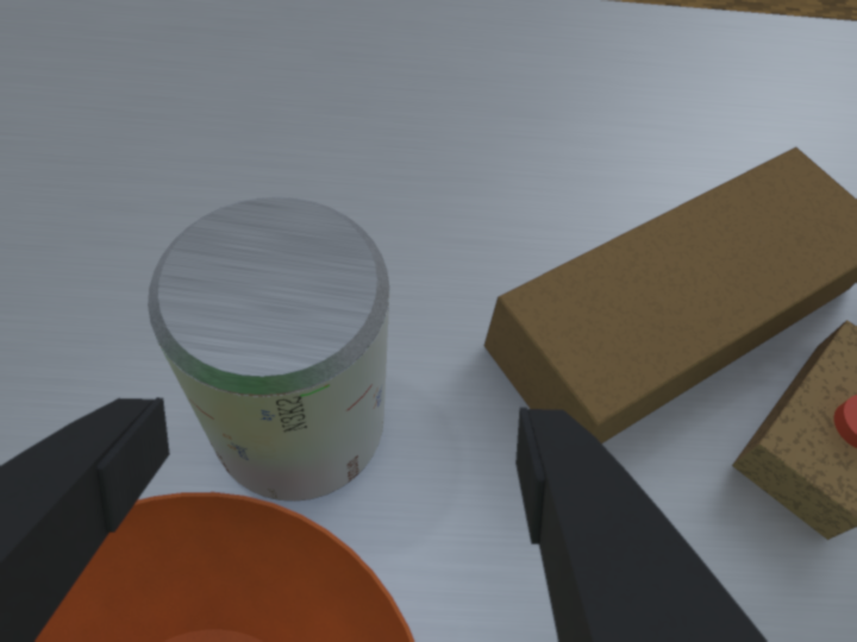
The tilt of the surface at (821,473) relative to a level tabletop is 0 deg.
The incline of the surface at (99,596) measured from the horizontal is 51 deg.
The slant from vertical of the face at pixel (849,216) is 90 deg.
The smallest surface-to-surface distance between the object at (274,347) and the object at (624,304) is 0.056 meters.
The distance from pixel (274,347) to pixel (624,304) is 0.161 meters.
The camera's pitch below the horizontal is 59 deg.
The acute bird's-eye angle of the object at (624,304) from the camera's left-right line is 32 deg.
